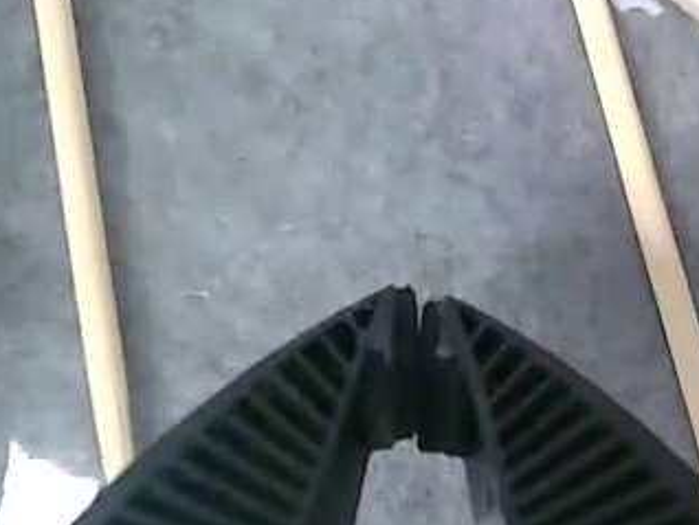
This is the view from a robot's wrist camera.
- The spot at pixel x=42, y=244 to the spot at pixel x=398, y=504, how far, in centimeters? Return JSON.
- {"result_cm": 7.3}
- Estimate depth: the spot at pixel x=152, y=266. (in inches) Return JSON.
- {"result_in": 6.8}
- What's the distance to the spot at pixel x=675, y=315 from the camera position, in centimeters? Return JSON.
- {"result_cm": 15.8}
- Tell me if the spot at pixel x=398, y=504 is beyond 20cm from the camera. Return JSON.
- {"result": false}
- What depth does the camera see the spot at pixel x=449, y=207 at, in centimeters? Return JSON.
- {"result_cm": 16.6}
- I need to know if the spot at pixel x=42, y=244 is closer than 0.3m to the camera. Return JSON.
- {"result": true}
